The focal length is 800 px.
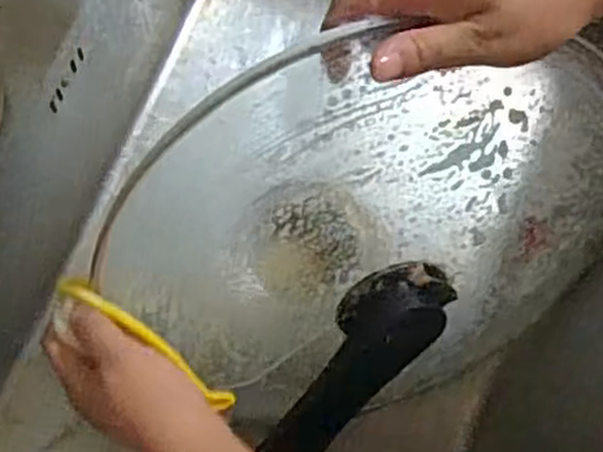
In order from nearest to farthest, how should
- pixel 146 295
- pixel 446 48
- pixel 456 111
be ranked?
pixel 446 48, pixel 456 111, pixel 146 295

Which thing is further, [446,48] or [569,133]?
[569,133]

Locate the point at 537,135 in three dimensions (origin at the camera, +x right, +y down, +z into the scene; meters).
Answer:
(0.119, -0.046, 0.424)

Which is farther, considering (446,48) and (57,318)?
(57,318)

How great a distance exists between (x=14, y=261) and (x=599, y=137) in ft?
1.34

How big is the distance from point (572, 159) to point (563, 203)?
0.090ft

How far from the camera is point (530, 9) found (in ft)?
1.14

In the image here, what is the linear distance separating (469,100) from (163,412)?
215 millimetres

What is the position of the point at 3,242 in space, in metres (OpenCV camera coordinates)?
(-0.226, 0.012, 0.588)

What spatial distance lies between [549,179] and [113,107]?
0.33 m

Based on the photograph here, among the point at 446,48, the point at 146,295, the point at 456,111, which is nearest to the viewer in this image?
the point at 446,48

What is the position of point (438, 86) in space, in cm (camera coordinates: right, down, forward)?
(6.3, -6.6, 38.7)

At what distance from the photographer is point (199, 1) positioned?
66.3 centimetres

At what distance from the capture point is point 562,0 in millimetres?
350

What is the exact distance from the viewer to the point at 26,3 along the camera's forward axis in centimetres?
44.7

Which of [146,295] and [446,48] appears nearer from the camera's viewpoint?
[446,48]

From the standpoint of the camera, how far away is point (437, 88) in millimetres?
387

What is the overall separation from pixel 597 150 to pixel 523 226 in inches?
2.21

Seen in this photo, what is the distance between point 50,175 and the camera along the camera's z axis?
23.75 inches

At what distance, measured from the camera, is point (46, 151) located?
0.60m

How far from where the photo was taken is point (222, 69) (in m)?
0.64

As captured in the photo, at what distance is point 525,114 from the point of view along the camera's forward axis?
0.41 meters
